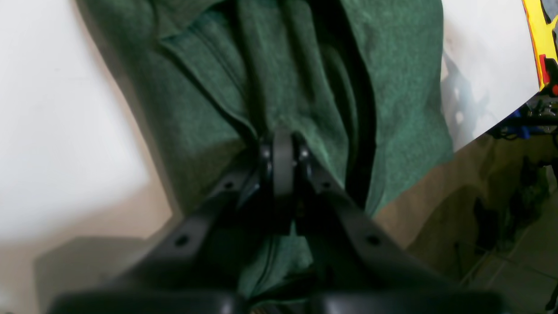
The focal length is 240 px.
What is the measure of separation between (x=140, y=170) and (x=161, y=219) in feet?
0.090

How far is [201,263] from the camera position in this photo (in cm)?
6.0

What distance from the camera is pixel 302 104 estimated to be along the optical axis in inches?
5.01

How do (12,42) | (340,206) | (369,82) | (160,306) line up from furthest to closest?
(369,82) → (12,42) → (340,206) → (160,306)

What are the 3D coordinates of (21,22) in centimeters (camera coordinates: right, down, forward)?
(-10.8, -5.6, 10.1)

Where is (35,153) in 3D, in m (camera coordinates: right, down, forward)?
(-0.105, -0.002, 0.104)

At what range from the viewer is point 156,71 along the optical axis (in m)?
0.105

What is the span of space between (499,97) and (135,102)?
1.461ft

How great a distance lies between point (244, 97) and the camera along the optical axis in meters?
0.118

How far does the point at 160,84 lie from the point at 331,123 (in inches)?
3.34

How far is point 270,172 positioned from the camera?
0.095m

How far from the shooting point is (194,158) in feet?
0.367

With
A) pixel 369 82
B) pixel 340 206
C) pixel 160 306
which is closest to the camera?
pixel 160 306

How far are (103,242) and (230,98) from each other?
9.2 centimetres

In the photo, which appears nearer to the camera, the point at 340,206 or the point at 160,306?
the point at 160,306

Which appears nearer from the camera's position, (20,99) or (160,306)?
(160,306)

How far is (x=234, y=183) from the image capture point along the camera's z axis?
8.6 centimetres

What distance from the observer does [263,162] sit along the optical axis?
93mm

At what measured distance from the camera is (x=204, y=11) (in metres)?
0.114

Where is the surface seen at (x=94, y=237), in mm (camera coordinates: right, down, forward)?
(-87, 38, 114)

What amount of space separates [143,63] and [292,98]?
0.068 m

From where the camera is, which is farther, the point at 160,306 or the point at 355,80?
the point at 355,80

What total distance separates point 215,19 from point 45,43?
73 millimetres
